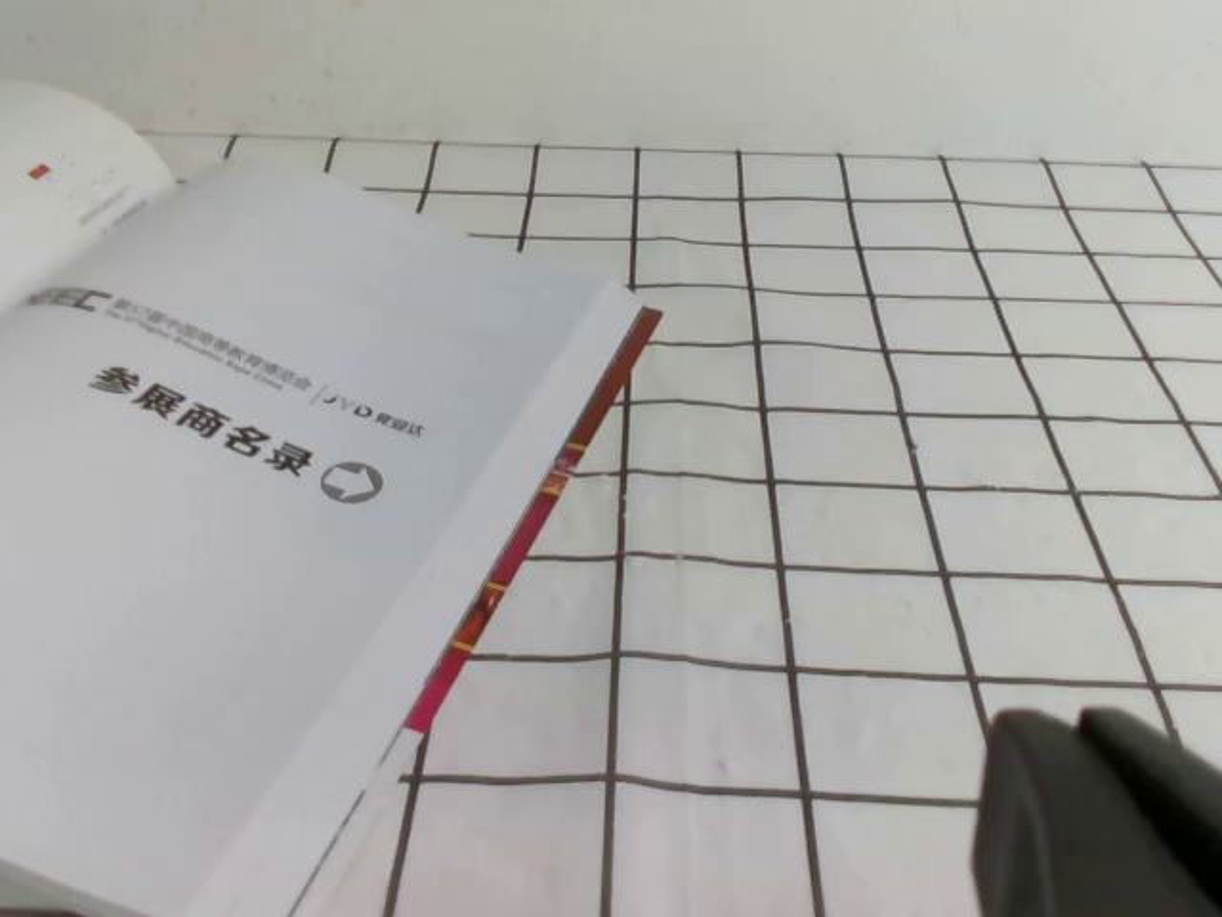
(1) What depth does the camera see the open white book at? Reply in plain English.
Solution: Roughly 365 millimetres from the viewpoint.
